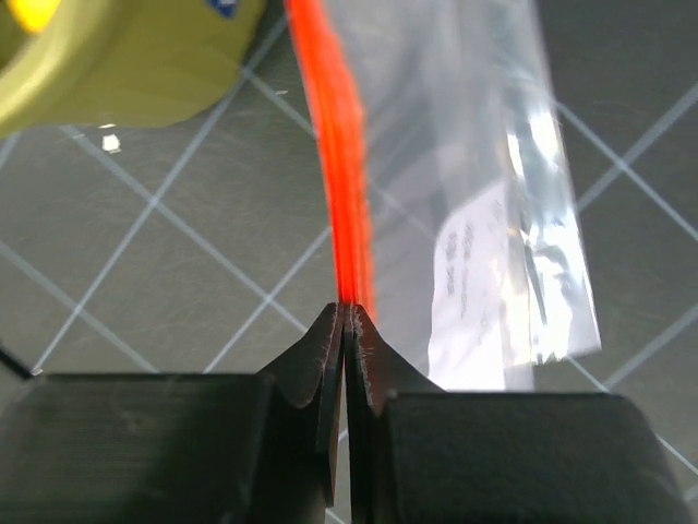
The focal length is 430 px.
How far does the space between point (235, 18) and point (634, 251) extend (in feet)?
0.879

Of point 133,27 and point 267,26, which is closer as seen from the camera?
point 133,27

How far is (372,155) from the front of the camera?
268 mm

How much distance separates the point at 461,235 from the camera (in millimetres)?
272

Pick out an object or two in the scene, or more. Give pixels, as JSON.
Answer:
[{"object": "red zipper", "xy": [340, 164]}]

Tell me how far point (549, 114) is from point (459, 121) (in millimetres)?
53

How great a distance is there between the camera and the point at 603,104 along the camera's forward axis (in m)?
0.250

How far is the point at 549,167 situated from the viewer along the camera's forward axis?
0.259 m

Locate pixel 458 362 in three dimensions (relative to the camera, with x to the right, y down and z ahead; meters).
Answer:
(0.074, 0.069, 0.291)

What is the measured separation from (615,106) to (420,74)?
117mm

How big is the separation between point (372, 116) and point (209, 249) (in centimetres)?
14.3

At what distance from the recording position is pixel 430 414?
0.033 metres

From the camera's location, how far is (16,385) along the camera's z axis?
1.119 feet

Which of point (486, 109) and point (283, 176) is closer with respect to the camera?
point (486, 109)

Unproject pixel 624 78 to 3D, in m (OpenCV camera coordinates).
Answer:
(0.159, -0.107, 0.246)

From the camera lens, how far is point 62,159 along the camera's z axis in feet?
0.969

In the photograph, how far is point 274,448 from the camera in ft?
0.129

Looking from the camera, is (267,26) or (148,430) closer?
(148,430)
